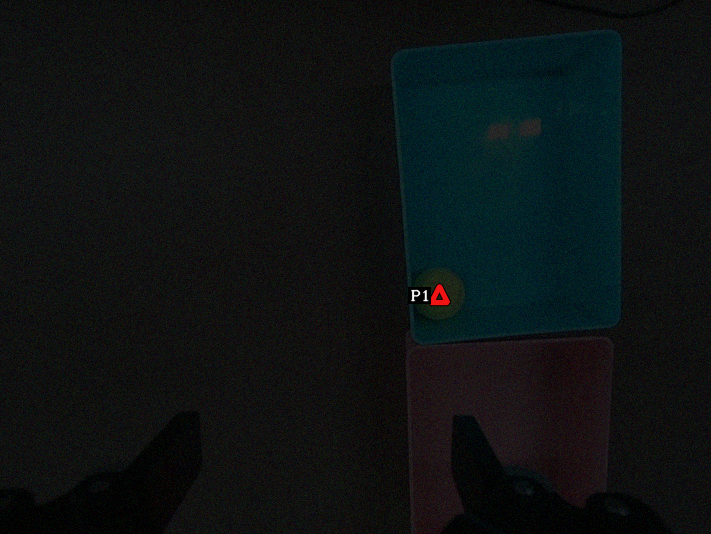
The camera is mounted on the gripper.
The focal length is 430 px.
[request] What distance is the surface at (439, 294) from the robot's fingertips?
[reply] 386mm.
